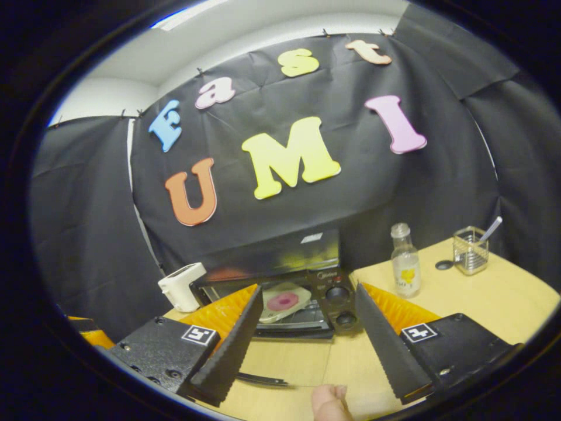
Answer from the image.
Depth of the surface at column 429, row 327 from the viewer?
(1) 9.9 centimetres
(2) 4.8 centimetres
2
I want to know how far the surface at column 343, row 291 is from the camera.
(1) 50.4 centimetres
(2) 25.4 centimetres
2
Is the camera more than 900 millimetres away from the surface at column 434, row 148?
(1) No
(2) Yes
1
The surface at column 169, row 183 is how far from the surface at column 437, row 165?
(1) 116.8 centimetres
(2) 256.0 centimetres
1
